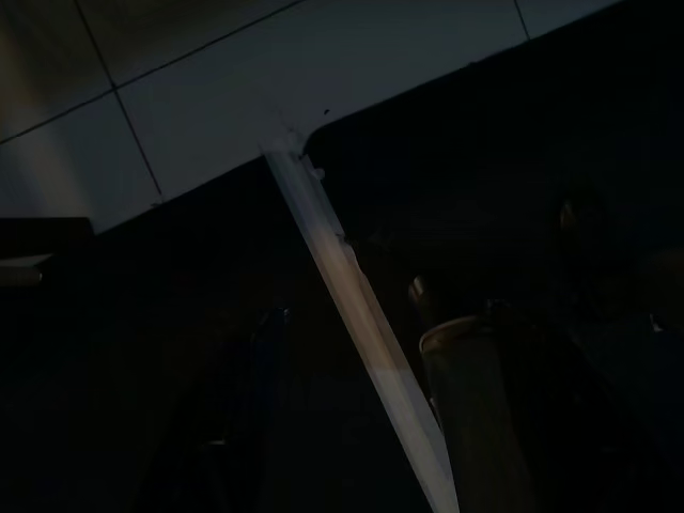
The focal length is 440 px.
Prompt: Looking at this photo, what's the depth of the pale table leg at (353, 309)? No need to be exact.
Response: Around 640 millimeters.

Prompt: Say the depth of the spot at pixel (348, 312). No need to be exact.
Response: Around 641 millimeters.

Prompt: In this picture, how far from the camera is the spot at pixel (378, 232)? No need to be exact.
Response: 638 millimeters, roughly.

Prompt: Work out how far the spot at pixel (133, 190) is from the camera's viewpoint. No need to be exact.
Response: It's 678 millimeters away.

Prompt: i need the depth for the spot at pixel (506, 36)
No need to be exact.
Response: Roughly 627 millimeters from the viewpoint.

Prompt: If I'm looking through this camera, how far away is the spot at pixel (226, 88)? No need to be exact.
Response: 656 millimeters from the camera.

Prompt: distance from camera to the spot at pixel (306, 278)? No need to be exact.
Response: It's roughly 646 millimeters from the lens.

